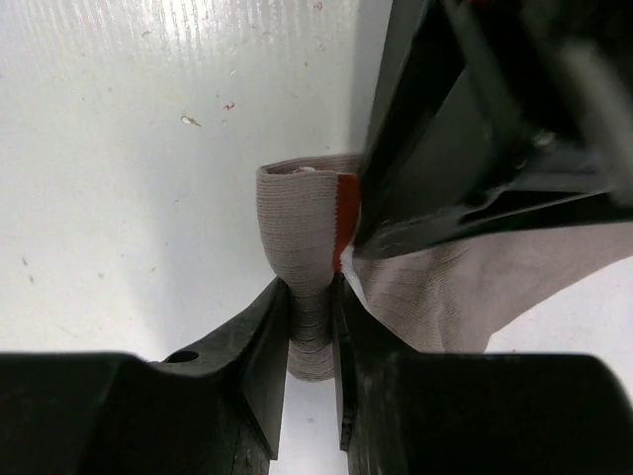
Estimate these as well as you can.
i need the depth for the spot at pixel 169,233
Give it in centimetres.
14.9 centimetres
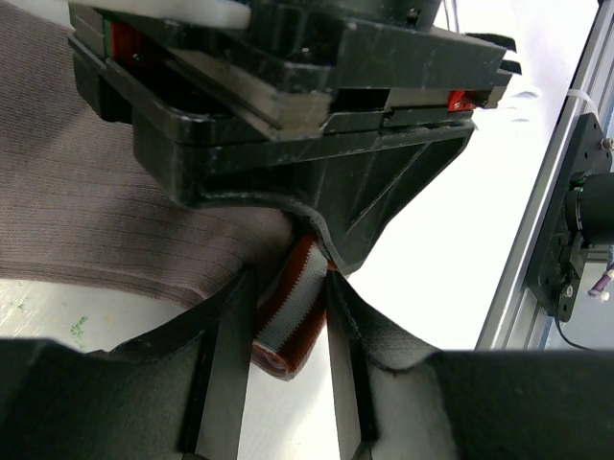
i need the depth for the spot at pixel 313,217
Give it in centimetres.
10.6 centimetres
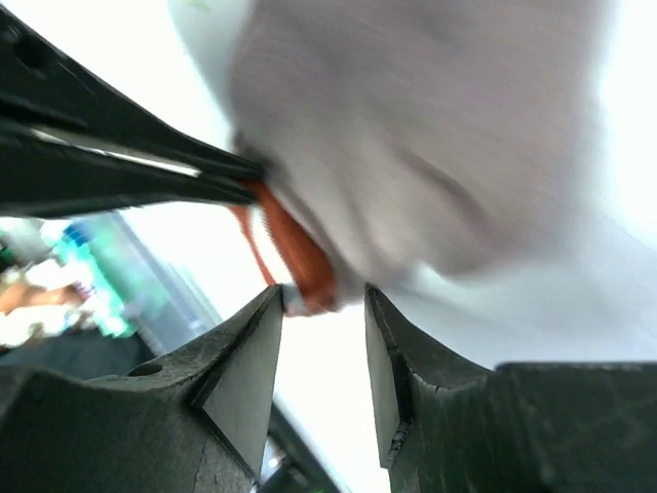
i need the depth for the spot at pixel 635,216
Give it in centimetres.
7.8 centimetres
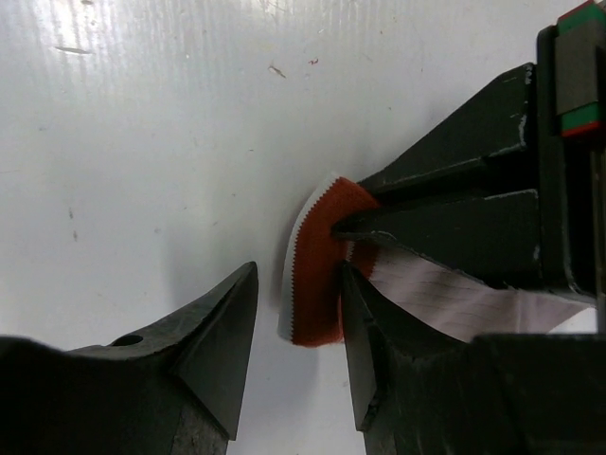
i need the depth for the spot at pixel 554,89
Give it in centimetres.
8.0 centimetres
